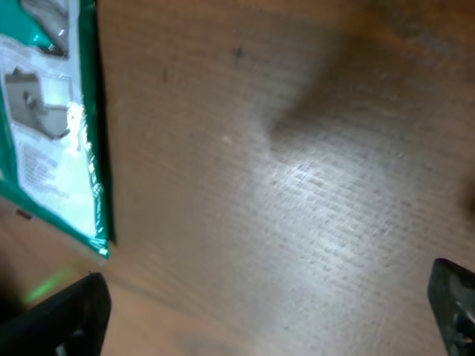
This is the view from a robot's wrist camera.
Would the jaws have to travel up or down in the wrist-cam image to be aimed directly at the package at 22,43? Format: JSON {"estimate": "up"}
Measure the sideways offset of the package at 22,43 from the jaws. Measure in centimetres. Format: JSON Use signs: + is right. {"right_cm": -11.1}
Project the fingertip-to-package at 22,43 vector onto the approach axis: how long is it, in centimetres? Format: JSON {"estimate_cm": 8.8}
